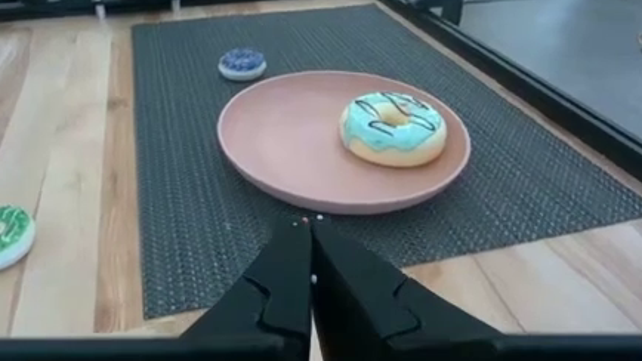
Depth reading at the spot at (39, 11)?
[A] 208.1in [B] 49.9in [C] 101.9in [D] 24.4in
[D] 24.4in
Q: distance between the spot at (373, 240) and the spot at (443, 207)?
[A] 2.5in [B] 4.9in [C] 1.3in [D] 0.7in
[A] 2.5in
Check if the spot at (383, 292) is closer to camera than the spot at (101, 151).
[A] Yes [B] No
[A] Yes
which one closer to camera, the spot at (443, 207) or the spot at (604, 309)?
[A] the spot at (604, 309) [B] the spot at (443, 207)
[A] the spot at (604, 309)
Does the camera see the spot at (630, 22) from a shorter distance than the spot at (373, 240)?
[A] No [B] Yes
[A] No
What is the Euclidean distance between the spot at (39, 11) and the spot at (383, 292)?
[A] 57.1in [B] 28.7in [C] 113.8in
[B] 28.7in
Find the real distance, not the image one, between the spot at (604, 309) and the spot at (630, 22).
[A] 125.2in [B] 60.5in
[A] 125.2in
